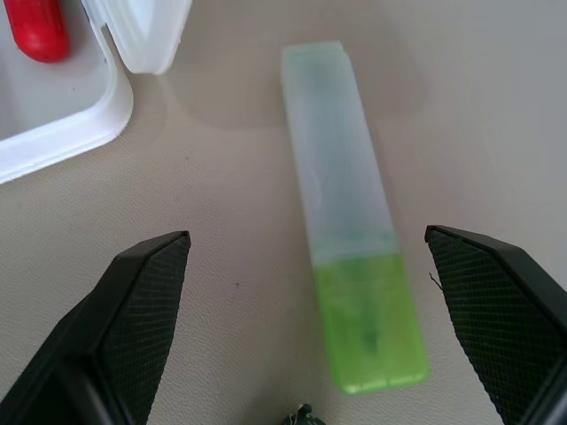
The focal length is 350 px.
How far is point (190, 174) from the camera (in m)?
0.125
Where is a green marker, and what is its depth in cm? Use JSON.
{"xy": [373, 336], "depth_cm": 9.4}
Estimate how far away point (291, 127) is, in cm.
12.2
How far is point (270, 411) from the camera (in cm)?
9.9
